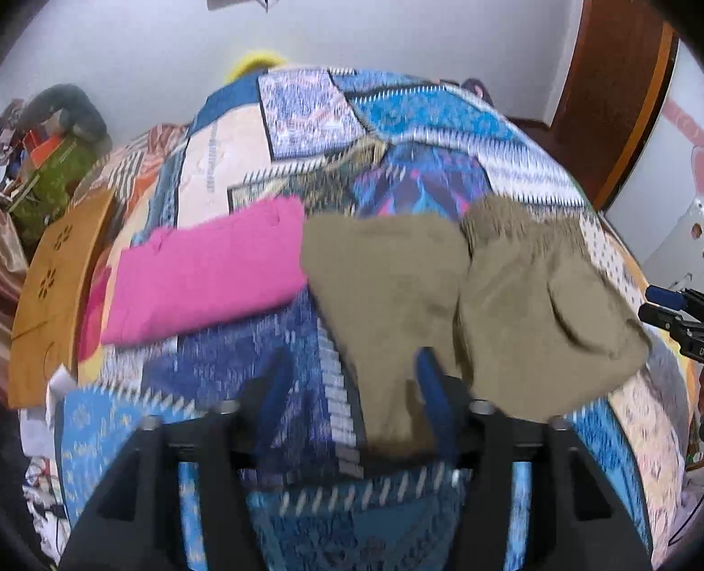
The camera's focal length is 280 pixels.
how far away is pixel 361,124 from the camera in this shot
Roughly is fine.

Depth: 0.44 m.

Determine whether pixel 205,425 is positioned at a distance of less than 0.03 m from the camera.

No.

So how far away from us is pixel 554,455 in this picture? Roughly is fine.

About 0.05 m.

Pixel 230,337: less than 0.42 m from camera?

Yes.

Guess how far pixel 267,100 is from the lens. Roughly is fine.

About 0.45 m from the camera.

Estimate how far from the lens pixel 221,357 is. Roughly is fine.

It's 0.20 m away.

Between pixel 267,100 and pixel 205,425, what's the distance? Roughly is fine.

Somewhere around 0.58 m.

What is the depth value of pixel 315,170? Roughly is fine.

Estimated at 0.40 m.

